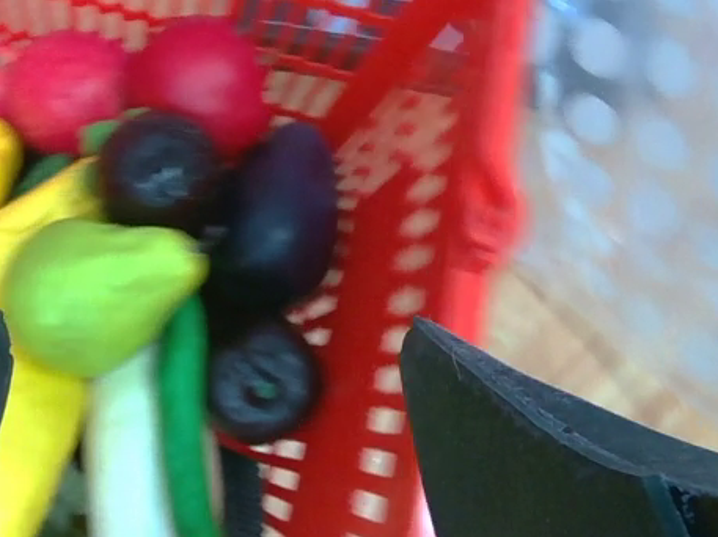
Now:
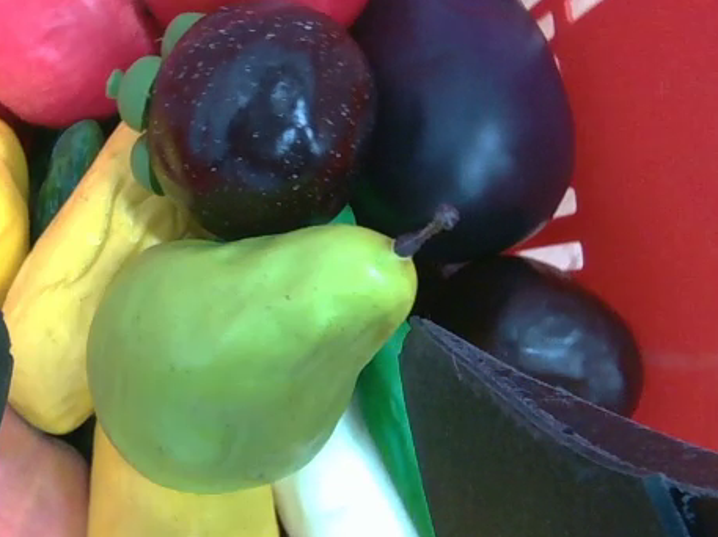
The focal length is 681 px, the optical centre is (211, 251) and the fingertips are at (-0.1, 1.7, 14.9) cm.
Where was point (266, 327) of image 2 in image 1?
[111, 264]
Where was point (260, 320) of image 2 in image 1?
[109, 260]
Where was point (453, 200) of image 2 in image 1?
[250, 257]
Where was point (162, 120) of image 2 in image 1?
[105, 152]
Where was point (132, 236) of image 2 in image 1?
[63, 216]
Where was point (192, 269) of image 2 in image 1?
[87, 230]
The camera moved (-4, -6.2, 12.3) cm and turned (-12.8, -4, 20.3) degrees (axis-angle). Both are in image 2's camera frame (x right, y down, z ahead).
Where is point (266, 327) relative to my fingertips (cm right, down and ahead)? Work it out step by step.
Same point in image 1: (111, 264)
Lens distortion: small
Without the rotation = (111, 264) rotated by (12.8, 4, -20.3) degrees = (141, 140)
Parallax in y = 140 - 327 = -187 px
Pixels from centre = 140 - 251 = -111 px
Depth = (focal length * move down - pixels from centre * move ahead) / parallax = (681 * (-6.2) - (-111) * 12.3) / (-187) = (-4222.2 - (-1365.3)) / (-187) = -2856.9 / (-187) = 15.3 cm
Right of the camera = (x - centre x) * depth / focal length = (266 - 211) * 15.3 / 681 = 1.2 cm
Down from the camera = (y - centre y) * depth / focal length = (327 - 251) * 15.3 / 681 = 1.7 cm
From the fingertips = (right, down, depth) - fingertips = (1.2, 1.7, 15.3) - (-0.1, 1.7, 14.9) = (1.3, 0.0, 0.4) cm
Between the fingers? yes
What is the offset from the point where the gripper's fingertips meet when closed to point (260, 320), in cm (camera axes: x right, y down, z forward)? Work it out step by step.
Same point in image 1: (109, 260)
Lens distortion: small
Without the rotation = (109, 260) rotated by (12.8, 4, -20.3) degrees = (138, 137)
Parallax in y = 137 - 320 = -183 px
Pixels from centre = 137 - 251 = -114 px
Depth = (focal length * move down - pixels from centre * move ahead) / parallax = (681 * (-6.2) - (-114) * 12.3) / (-183) = (-4222.2 - (-1402.2)) / (-183) = -2820 / (-183) = 15.4 cm
Right of the camera = (x - centre x) * depth / focal length = (260 - 211) * 15.4 / 681 = 1.1 cm
Down from the camera = (y - centre y) * depth / focal length = (320 - 251) * 15.4 / 681 = 1.6 cm
From the fingertips = (right, down, depth) - fingertips = (1.1, 1.6, 15.4) - (-0.1, 1.7, 14.9) = (1.2, -0.1, 0.5) cm
Between the fingers? yes
